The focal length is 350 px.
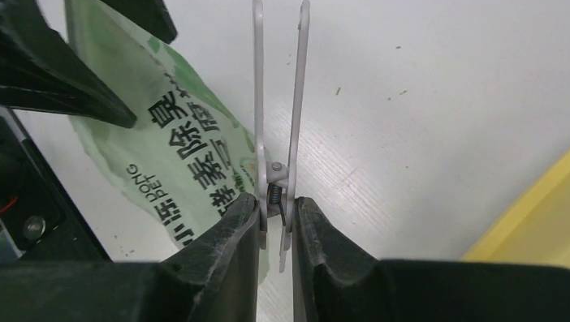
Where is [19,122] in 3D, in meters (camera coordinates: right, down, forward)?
(-0.382, -0.055, 0.496)

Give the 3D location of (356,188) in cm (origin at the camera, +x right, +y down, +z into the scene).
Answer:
(8.2, 3.2, 40.4)

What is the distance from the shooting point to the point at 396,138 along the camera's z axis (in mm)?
410

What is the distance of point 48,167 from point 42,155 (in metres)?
0.022

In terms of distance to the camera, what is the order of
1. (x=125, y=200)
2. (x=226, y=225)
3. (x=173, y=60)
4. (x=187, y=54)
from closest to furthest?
(x=226, y=225) → (x=173, y=60) → (x=125, y=200) → (x=187, y=54)

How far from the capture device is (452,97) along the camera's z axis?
41.0 centimetres

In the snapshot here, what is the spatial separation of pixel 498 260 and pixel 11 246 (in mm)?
555

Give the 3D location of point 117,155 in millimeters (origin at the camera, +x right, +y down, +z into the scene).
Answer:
(-114, -4, 237)

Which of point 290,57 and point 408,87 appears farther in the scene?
point 290,57

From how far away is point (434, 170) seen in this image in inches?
15.56

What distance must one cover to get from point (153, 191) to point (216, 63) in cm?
27.9

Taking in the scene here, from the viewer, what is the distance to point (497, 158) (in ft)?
1.274

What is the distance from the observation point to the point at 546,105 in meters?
0.393

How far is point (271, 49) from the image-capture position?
0.459 m

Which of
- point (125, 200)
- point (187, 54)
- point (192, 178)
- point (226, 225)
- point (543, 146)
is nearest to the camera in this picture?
point (226, 225)

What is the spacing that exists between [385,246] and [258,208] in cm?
29.3

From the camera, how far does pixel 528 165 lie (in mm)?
382

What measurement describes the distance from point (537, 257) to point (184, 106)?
10.79 inches

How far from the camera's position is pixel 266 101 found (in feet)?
1.454

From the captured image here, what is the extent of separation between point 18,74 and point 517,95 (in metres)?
0.465

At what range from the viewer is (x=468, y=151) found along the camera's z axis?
15.54 inches

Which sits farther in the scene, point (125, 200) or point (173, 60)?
point (125, 200)

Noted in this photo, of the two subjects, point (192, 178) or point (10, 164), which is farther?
point (10, 164)
